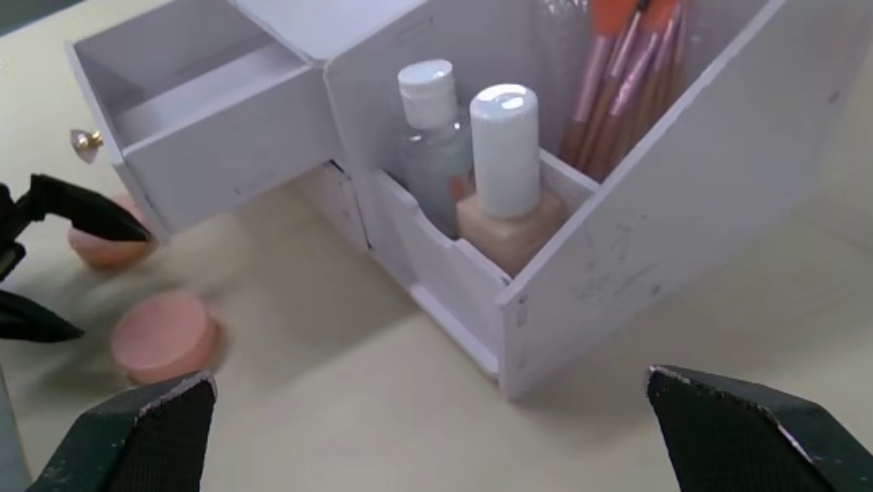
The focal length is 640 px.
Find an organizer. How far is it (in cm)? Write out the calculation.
Position in the image: (232, 119)
Edges: (119, 172), (815, 172)
Apparent span = 815 - 119 = 696 px
Actual span ≈ 32.3 cm
Distance from the camera = focal length * actual span / apparent span = 640 * 32.3 / 696 = 29.7 cm
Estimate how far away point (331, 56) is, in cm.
26.5
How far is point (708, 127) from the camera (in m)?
0.234
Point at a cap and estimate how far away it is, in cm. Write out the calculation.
Position in the image: (507, 151)
Edges: (504, 85), (507, 218)
Apparent span = sqrt((507 - 504)^2 + (218 - 85)^2) = 133 px
Actual span ≈ 4.8 cm
Distance from the camera = focal length * actual span / apparent span = 640 * 4.8 / 133 = 23.1 cm
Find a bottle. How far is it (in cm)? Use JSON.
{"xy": [437, 143], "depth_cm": 26.7}
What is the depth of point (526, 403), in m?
0.281
